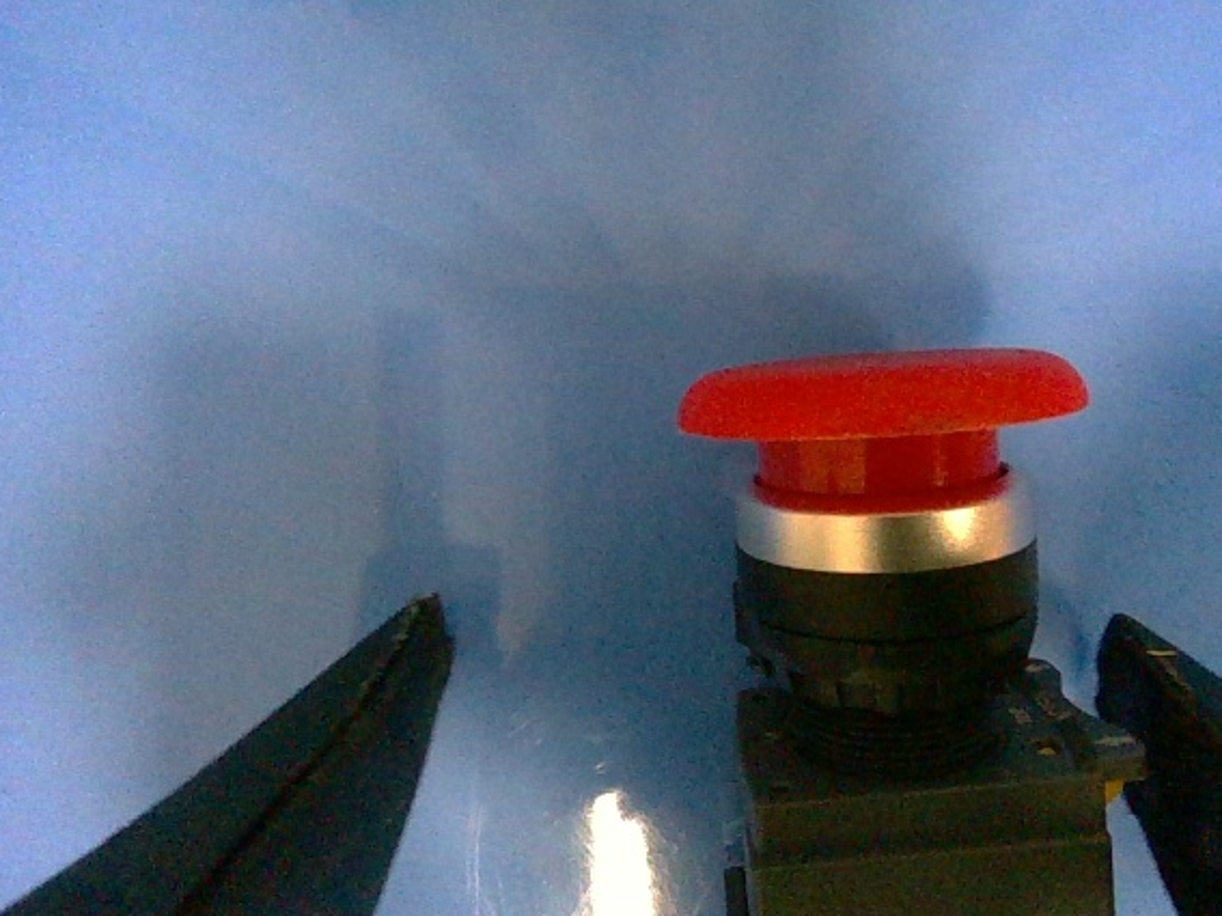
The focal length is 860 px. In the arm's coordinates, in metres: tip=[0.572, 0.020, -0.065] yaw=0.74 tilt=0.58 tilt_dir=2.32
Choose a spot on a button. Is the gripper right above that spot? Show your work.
Button: at (886, 544)
Going straight down, the gripper lands at: (755, 607)
Offset right in the picture: about 0.009 m
Offset up in the picture: about 0.010 m
Picture right, in the arm's axes = (cos(yaw), sin(yaw)) = (cos(0.74), sin(0.74)) = (0.738, 0.674)
Picture up, in the arm's axes = (-sin(yaw), cos(yaw)) = (-0.674, 0.738)
Move = offset right * picture right + offset up * picture up = 0.009 * (0.738, 0.674) + 0.010 * (-0.674, 0.738) = (0.000, 0.013) m
Target = tip + move = (0.572, 0.020) + (0.000, 0.013) = (0.572, 0.033) m
Length of the move = sqrt(0.000^2 + 0.013^2) = 0.013 m
Lined up (within 0.02 m)? 0.013 < 0.02, so yes
